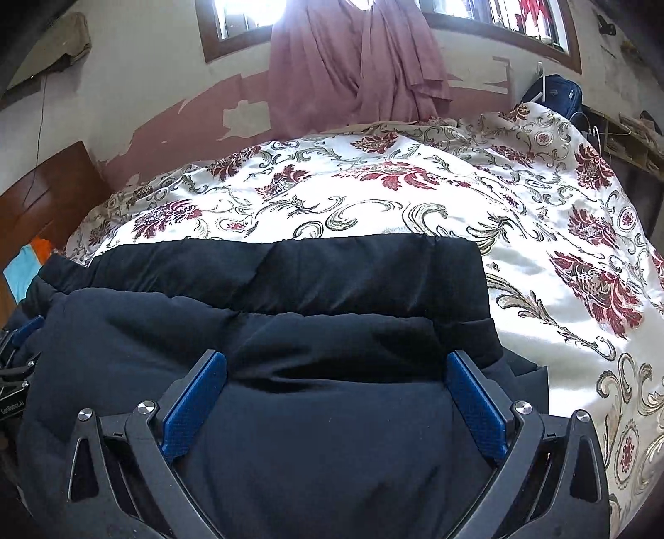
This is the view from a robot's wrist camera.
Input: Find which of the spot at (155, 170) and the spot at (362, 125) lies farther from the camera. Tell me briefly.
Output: The spot at (155, 170) sits farther back.
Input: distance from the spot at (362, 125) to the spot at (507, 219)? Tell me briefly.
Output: The distance is about 73.6cm.
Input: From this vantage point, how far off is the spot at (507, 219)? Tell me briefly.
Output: Close to 25.1cm.
